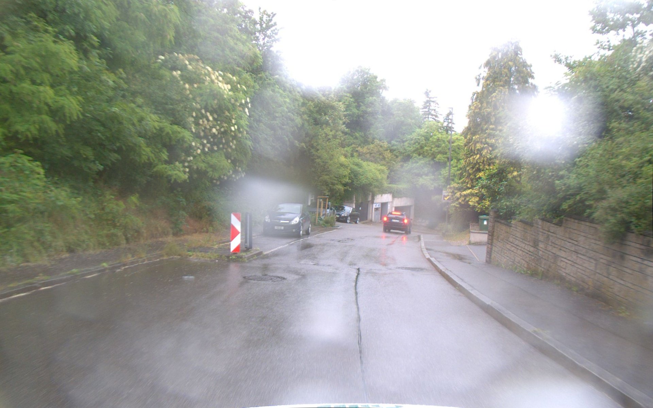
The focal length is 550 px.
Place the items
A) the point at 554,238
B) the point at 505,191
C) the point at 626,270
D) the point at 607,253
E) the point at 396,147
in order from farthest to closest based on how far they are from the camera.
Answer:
the point at 396,147
the point at 505,191
the point at 554,238
the point at 607,253
the point at 626,270

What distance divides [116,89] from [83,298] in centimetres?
612

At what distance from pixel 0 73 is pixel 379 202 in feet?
174

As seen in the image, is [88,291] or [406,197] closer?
[88,291]

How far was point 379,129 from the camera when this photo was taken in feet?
238

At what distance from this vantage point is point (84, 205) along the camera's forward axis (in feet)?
43.7

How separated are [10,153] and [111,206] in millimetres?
2602

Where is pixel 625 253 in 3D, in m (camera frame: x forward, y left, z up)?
(8.26, -4.42, -0.75)

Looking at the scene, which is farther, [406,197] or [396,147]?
[396,147]

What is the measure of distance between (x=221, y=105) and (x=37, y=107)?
7665 millimetres

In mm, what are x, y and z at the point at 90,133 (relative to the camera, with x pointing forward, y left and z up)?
(13625, 5975, 1601)

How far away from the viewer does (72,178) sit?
13714 millimetres

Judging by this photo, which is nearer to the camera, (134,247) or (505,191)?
(134,247)

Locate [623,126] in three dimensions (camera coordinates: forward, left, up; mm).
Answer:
(9720, -5160, 1255)

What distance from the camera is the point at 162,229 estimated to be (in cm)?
1700

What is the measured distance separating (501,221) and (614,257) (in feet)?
21.1

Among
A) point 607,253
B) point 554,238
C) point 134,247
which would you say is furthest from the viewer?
point 134,247

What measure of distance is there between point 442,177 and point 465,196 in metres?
35.4

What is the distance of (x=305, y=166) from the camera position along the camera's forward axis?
123 ft

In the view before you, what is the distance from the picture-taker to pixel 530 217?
12747 mm

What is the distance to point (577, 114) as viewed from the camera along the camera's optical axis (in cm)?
1165

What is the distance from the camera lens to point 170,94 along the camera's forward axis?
53.1 ft

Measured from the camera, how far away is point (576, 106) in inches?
431
